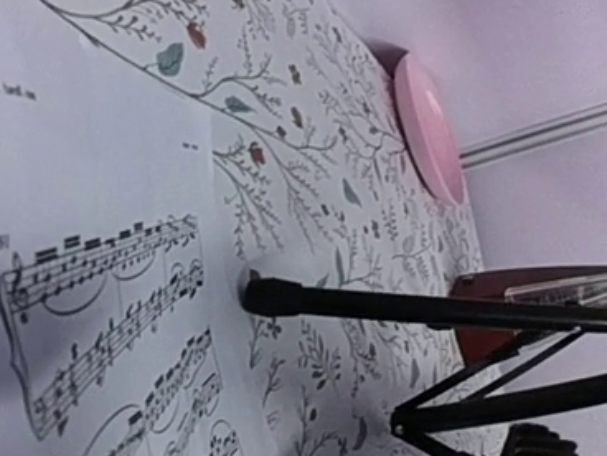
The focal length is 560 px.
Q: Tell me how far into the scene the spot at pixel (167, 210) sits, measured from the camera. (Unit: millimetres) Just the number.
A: 232
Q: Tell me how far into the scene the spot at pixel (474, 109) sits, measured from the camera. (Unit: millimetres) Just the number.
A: 843
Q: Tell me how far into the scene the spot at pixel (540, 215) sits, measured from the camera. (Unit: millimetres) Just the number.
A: 907
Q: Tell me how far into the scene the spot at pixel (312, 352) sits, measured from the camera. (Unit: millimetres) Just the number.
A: 311
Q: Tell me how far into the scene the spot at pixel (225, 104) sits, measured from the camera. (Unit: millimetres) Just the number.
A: 297
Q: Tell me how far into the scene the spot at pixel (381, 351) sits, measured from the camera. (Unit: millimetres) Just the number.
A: 404
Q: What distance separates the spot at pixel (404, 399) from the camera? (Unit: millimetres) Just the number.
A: 422
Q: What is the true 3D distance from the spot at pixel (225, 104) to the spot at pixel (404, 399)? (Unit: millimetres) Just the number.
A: 265
